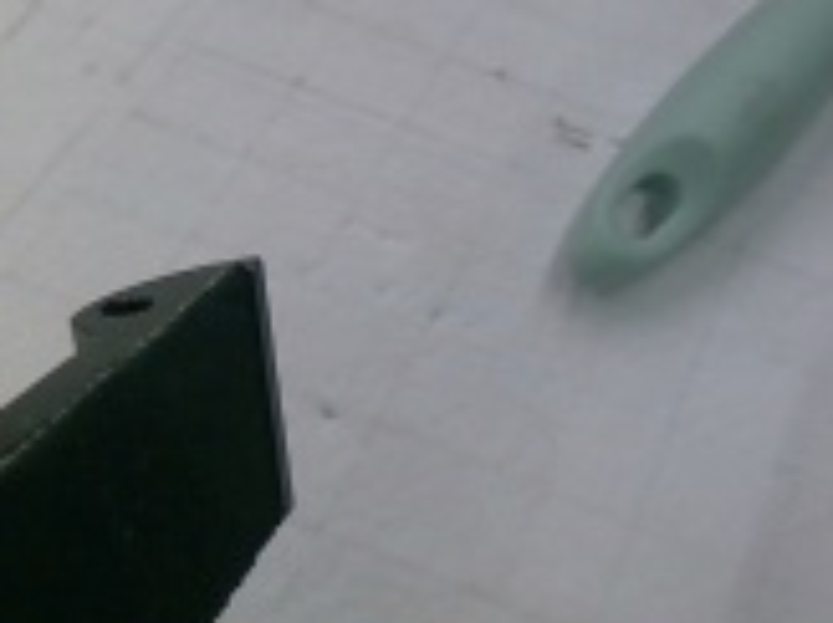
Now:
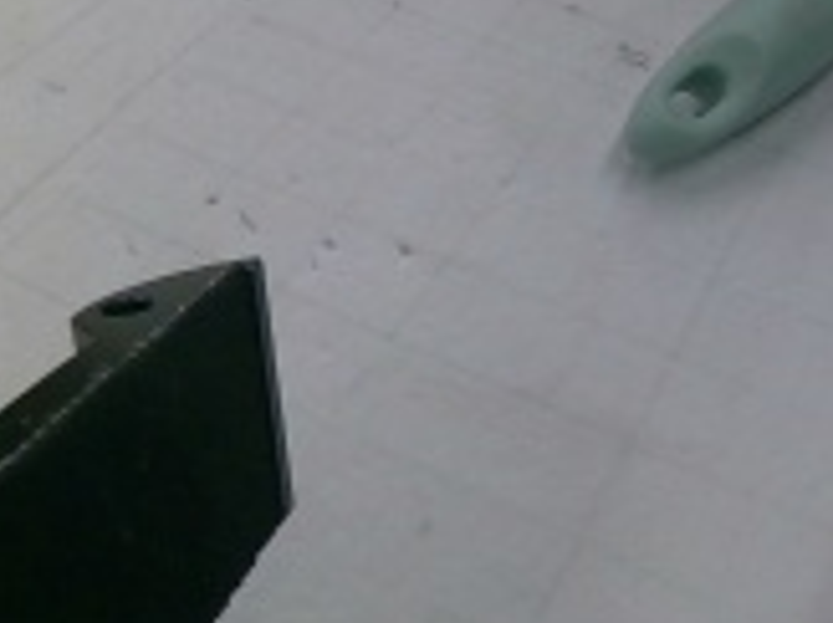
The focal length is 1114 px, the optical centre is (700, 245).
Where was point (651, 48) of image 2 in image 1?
[592, 123]
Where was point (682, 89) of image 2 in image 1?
[629, 195]
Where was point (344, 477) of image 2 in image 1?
out of view
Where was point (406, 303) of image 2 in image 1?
[332, 484]
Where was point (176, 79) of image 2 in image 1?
[46, 203]
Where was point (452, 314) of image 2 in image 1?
[385, 493]
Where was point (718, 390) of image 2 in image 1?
[682, 565]
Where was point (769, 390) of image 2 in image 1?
[737, 560]
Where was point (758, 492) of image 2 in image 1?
out of view
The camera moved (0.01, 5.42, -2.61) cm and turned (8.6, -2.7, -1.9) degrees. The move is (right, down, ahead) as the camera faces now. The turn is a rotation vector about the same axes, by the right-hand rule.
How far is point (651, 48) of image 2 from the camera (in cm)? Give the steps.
Match in image 1: (592, 123)
Lens distortion: small
Corrected for the turn = (592, 123) rotated by (-8.6, 2.7, 1.9) degrees = (647, 288)
Disparity in y = 288 − 48 = 240 px
Pixels from centre = 288 − 245 = 43 px
Depth = (focal length × move down − pixels from centre × move ahead) ÷ disparity = (1114 × 5.42 − 43 × (-2.61)) ÷ 240 = (6037.88 − (-112.23)) ÷ 240 = 6150.11 ÷ 240 = 25.6 cm
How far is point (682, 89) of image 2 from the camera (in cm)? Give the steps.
Match in image 1: (629, 195)
Lens distortion: small
Corrected for the turn = (629, 195) rotated by (-8.6, 2.7, 1.9) degrees = (680, 361)
Disparity in y = 361 − 89 = 272 px
Pixels from centre = 361 − 245 = 116 px
Depth = (focal length × move down − pixels from centre × move ahead) ÷ disparity = (1114 × 5.42 − 116 × (-2.61)) ÷ 272 = (6037.88 − (-302.76)) ÷ 272 = 6340.64 ÷ 272 = 23.3 cm
